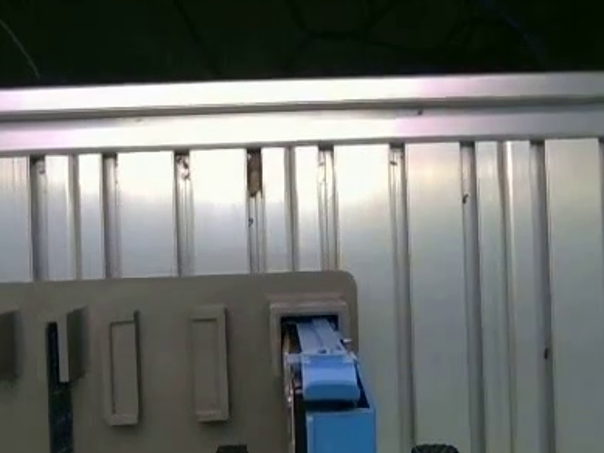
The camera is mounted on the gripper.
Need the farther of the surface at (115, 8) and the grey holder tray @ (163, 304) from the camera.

surface at (115, 8)

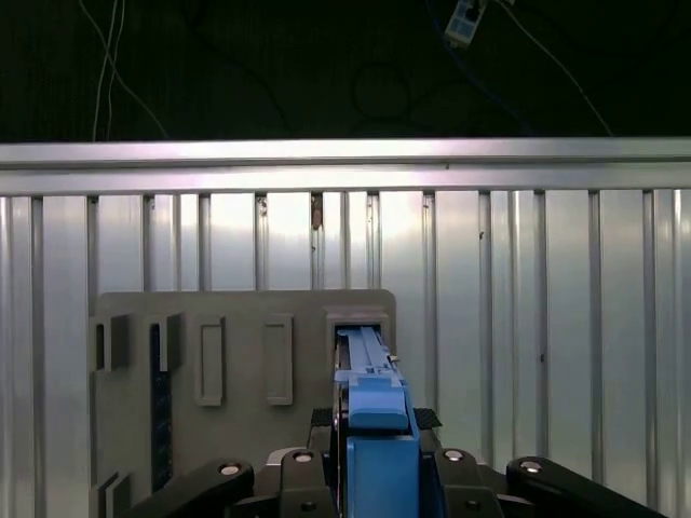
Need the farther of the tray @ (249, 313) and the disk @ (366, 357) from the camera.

tray

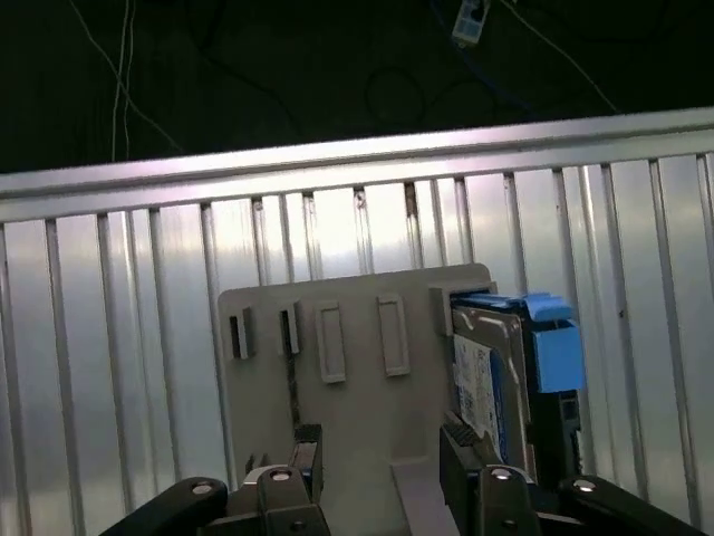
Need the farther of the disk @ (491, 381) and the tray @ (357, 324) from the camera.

tray

